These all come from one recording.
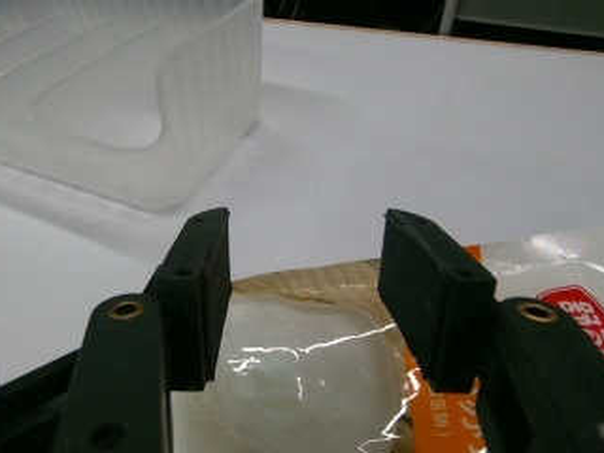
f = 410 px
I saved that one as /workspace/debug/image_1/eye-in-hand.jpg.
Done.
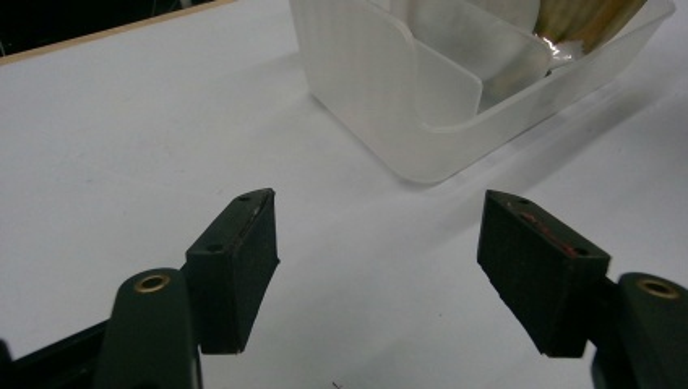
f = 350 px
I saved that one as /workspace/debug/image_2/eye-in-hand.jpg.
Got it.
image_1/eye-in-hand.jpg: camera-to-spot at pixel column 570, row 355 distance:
6cm
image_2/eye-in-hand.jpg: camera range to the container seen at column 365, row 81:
18cm
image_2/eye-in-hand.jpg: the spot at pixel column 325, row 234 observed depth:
19cm
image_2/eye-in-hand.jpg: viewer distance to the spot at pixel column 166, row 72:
28cm
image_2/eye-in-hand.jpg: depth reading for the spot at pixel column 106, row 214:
19cm
